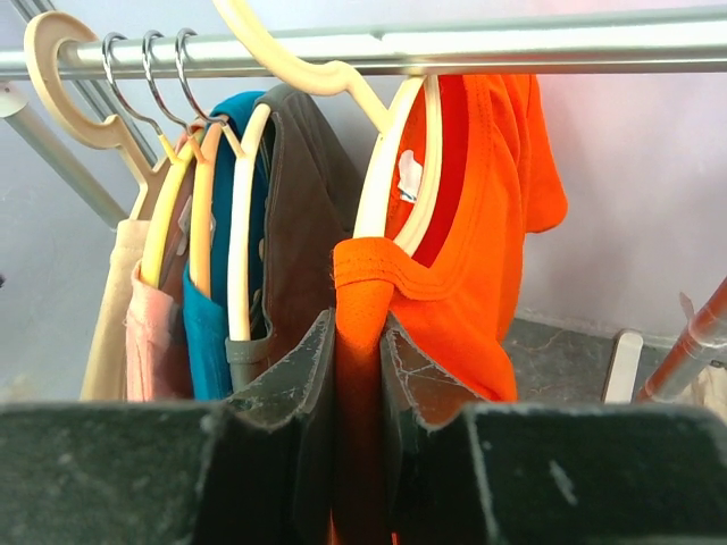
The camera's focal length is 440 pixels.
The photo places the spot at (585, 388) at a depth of 61.2cm.
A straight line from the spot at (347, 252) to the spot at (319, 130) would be 37.8cm long.
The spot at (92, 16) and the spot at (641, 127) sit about 65.9cm from each other.
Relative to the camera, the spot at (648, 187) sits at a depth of 44.5cm.
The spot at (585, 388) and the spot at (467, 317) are 53.4cm apart.
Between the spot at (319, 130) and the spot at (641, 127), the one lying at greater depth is the spot at (319, 130).
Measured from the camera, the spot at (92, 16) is 56.9cm away.
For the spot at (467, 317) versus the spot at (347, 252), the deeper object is the spot at (467, 317).
